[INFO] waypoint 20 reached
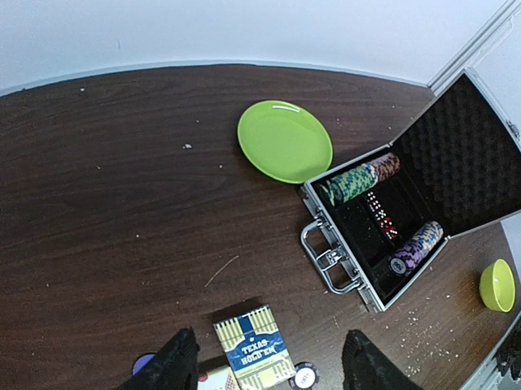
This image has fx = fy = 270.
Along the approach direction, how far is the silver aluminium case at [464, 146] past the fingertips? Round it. About 27 centimeters.
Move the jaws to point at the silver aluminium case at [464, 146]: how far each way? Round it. 28 centimeters right; 3 centimeters up.
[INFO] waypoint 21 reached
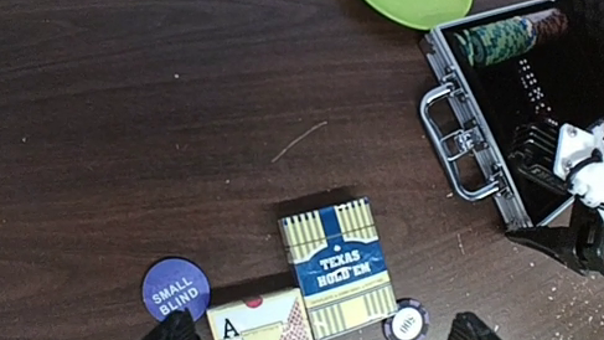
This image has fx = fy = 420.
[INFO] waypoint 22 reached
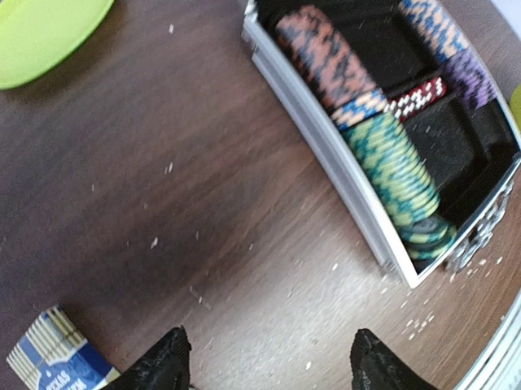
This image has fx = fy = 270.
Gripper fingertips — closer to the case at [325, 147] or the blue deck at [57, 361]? The case.
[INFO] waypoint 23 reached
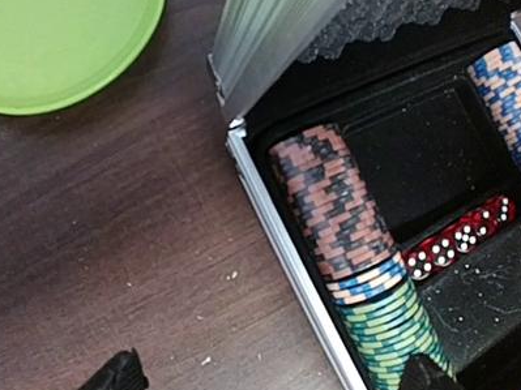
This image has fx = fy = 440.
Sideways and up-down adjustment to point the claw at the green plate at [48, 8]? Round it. 14 centimeters left; 7 centimeters up.
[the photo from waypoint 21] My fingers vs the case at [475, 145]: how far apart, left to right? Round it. 13 centimeters right.
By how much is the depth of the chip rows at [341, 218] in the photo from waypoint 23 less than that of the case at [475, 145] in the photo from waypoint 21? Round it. 15 centimeters.
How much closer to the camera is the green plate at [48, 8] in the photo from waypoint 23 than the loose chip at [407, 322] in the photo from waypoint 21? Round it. 5 centimeters.
